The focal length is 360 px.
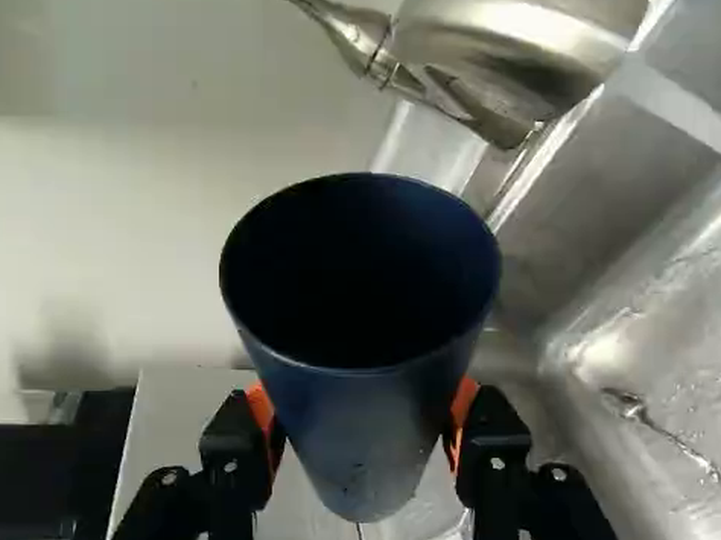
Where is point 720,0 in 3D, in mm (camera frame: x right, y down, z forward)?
(267, -199, 279)

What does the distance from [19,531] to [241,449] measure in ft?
1.558

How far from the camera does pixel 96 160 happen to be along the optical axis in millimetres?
404

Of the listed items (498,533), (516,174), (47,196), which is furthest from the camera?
(47,196)

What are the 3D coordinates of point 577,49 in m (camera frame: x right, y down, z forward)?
(0.069, -0.069, 0.122)

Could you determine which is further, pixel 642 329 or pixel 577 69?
pixel 642 329

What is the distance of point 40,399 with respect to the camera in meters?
0.481

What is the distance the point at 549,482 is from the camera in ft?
0.363

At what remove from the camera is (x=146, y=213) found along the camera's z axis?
448mm

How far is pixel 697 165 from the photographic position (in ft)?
1.179

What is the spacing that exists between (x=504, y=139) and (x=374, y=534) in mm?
497

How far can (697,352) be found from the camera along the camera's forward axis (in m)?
0.374

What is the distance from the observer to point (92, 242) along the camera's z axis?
0.454 meters

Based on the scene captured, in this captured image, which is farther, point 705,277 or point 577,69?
point 705,277

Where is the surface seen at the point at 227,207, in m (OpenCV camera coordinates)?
(-0.167, -0.076, 0.465)

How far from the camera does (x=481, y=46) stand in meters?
0.143

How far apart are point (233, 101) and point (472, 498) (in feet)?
1.365

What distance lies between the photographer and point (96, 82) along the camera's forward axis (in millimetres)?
366

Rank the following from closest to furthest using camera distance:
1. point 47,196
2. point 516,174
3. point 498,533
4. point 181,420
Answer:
1. point 498,533
2. point 516,174
3. point 47,196
4. point 181,420

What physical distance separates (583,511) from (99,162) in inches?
19.66

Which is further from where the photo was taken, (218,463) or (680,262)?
(680,262)

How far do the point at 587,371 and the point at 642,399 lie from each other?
0.066m

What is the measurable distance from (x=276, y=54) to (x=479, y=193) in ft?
0.825
